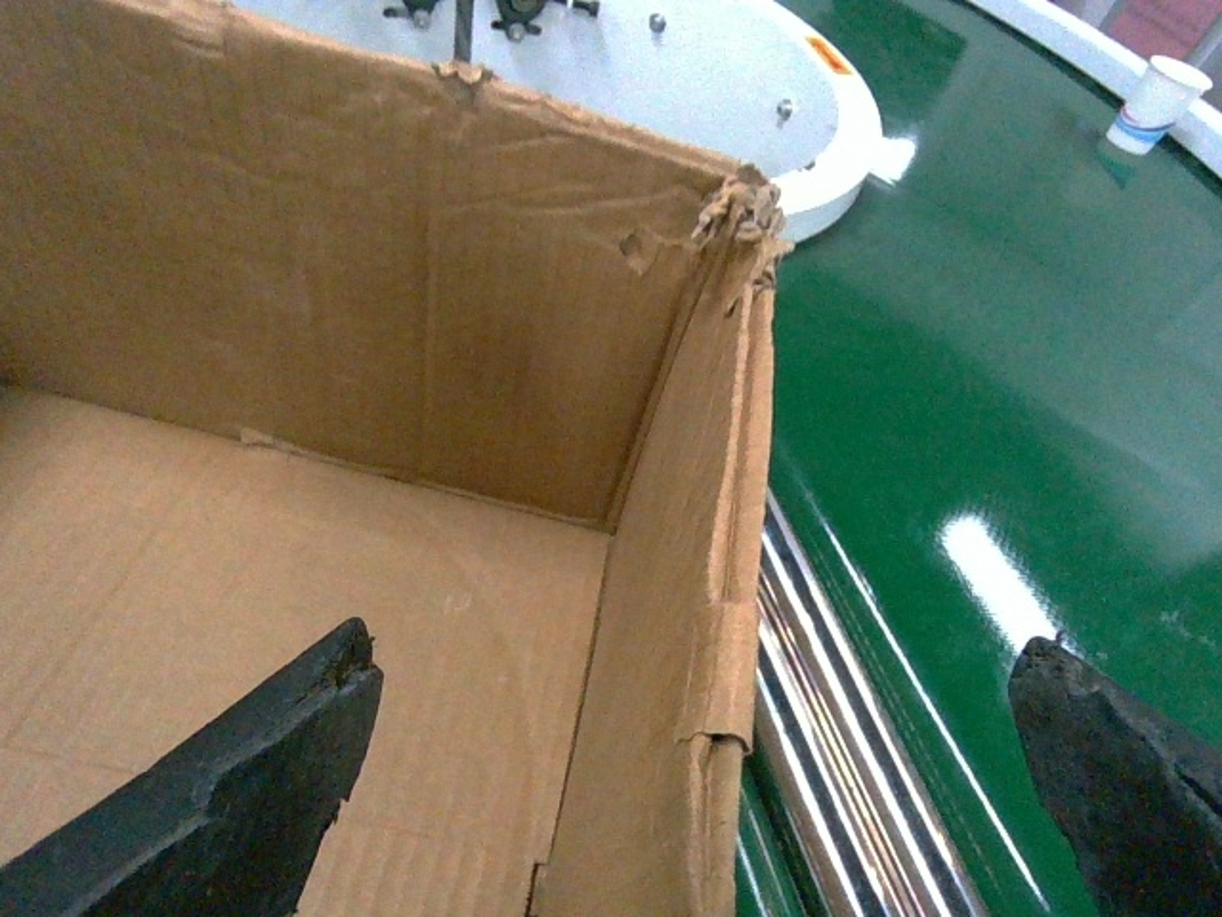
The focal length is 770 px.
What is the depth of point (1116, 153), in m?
0.897
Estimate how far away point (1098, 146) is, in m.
0.906
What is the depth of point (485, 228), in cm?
25.7
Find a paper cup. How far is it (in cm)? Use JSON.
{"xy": [1159, 106], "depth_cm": 89.9}
